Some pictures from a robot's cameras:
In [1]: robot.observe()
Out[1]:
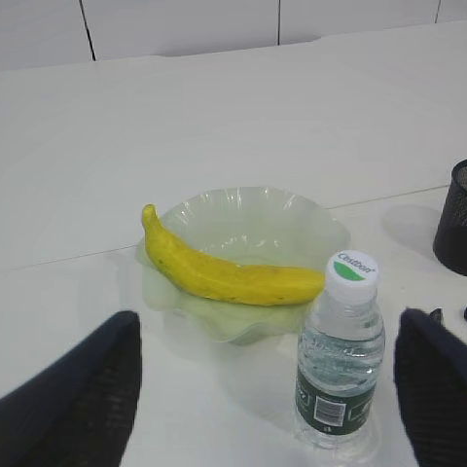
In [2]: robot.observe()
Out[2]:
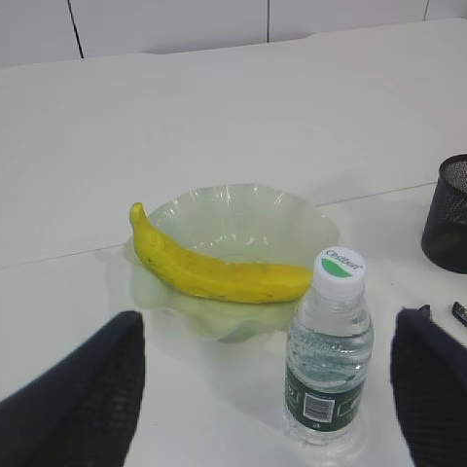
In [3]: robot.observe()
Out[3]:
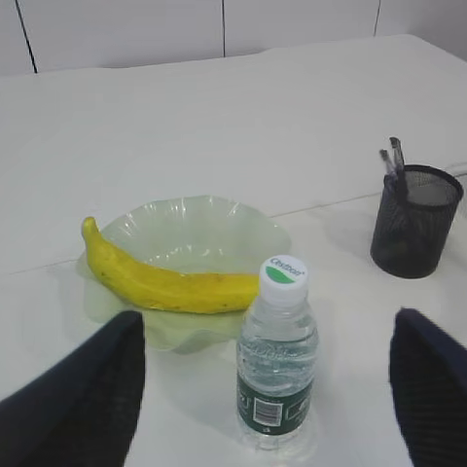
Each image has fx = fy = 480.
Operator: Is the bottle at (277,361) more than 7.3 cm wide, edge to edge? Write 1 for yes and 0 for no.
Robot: 0
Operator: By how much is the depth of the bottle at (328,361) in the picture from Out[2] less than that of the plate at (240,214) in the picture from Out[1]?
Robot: 24.1 cm
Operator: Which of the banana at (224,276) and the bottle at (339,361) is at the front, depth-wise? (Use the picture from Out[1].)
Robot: the bottle
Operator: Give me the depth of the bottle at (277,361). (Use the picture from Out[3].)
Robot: 32.8 cm
